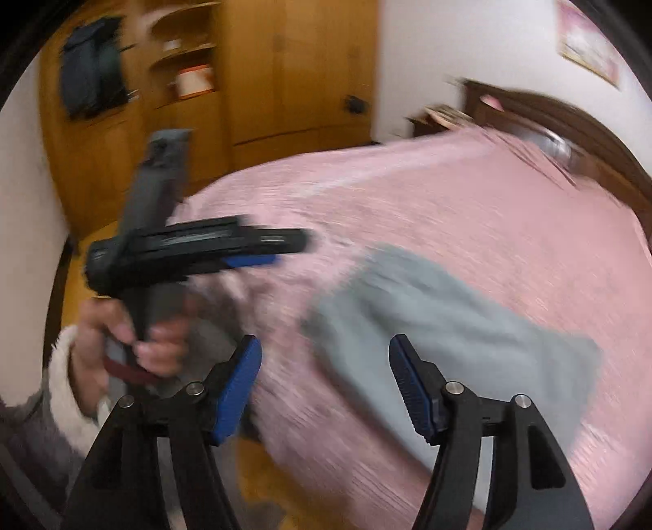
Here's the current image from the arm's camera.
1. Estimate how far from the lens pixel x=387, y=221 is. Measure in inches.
15.7in
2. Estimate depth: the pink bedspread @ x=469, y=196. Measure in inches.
19.8in
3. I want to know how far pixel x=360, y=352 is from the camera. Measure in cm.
22.4cm
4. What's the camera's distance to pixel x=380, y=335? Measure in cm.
23.9cm
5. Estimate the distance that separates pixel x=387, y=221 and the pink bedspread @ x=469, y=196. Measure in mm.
273mm
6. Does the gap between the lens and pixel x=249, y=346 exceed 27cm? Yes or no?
no
